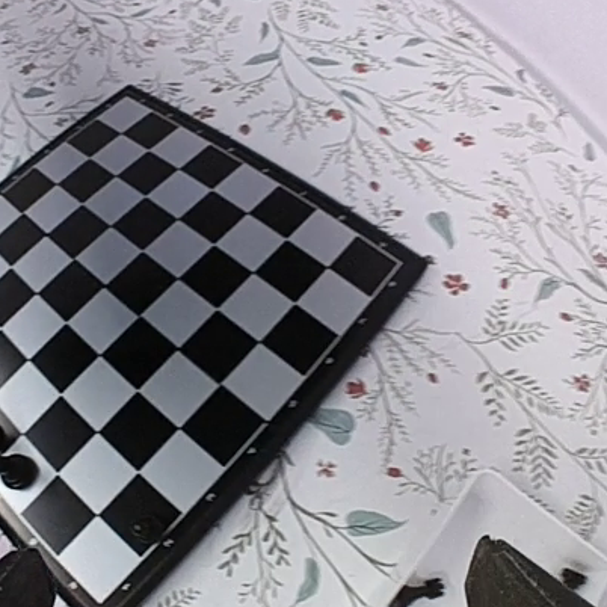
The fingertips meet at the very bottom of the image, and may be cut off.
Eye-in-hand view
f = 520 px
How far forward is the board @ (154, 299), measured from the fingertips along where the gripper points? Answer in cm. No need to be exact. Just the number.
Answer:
21
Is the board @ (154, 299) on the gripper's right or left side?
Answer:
left
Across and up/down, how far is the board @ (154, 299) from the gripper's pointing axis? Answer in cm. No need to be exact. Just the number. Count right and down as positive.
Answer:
[-6, 3]
